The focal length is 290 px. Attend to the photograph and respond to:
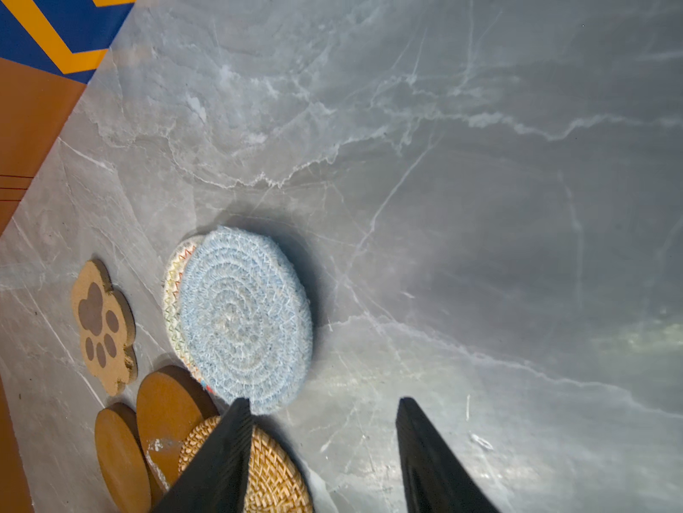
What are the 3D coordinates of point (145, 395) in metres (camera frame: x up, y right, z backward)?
(-0.110, -0.167, -0.239)

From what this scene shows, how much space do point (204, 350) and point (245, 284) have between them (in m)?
0.06

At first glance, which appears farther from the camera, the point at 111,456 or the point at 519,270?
the point at 111,456

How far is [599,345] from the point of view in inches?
4.08

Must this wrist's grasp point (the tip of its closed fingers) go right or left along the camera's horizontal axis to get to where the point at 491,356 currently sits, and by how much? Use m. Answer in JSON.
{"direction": "right", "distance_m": 0.065}

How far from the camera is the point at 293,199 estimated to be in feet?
0.51

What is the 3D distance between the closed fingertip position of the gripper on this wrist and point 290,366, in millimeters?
62

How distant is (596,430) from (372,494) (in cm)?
10.7

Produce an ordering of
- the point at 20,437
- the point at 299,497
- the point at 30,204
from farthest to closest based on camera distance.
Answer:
the point at 20,437 → the point at 30,204 → the point at 299,497

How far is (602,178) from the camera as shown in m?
0.10

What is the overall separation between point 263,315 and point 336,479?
96mm

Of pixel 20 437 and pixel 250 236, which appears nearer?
pixel 250 236

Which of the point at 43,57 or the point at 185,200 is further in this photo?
the point at 43,57

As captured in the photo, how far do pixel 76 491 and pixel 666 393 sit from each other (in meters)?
0.62

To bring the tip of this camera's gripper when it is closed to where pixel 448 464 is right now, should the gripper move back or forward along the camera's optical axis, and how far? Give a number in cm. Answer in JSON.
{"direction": "back", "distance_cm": 2.7}

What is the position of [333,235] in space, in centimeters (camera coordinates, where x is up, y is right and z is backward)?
(1.0, -0.5, -14.8)

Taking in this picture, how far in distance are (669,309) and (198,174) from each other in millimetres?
231

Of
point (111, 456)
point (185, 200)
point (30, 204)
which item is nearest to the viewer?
point (185, 200)

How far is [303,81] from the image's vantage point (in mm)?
144

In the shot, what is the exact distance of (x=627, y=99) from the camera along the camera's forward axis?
0.303 feet

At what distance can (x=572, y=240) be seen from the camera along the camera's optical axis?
0.10 metres

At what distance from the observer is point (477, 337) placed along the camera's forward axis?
121 mm

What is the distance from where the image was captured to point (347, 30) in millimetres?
130

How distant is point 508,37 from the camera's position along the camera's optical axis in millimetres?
104

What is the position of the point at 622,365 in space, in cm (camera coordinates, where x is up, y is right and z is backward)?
(-3.4, 9.4, -10.2)

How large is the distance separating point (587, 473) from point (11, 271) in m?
0.67

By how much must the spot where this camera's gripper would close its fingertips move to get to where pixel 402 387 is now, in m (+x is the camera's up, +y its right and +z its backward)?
(-0.010, 0.034, -0.044)
